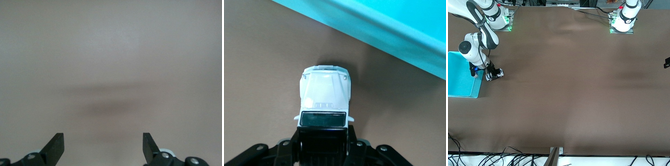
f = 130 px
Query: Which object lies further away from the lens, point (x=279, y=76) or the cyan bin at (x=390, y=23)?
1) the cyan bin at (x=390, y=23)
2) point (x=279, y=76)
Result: 2
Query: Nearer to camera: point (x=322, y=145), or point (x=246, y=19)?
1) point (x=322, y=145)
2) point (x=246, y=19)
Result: 1
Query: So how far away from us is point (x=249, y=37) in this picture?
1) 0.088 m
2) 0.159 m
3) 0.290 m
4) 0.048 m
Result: 2
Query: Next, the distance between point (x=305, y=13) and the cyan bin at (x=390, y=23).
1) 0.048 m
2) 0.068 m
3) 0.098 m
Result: 3
